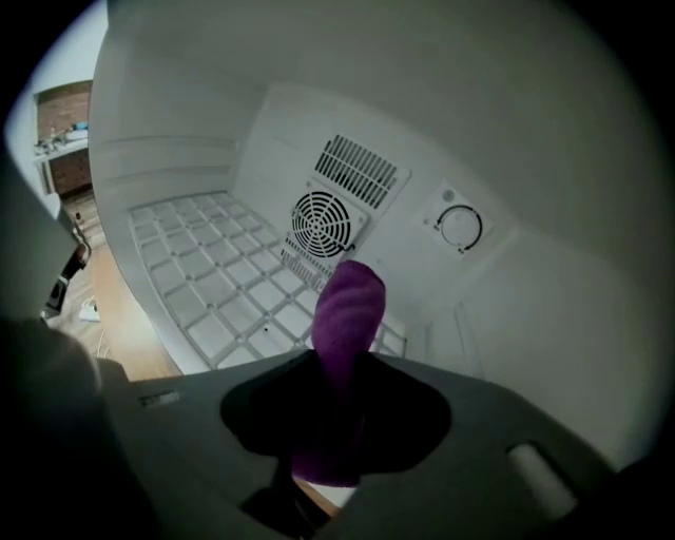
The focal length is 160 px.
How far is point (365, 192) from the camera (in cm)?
15.9
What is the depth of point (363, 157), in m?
0.144
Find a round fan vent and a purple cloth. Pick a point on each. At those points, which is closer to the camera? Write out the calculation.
Round fan vent: pixel (322, 228), depth: about 18.1 cm
Purple cloth: pixel (350, 306), depth: about 11.0 cm
Compare the depths: 11.0 < 18.1
Closer: purple cloth
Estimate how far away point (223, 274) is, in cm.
13.4
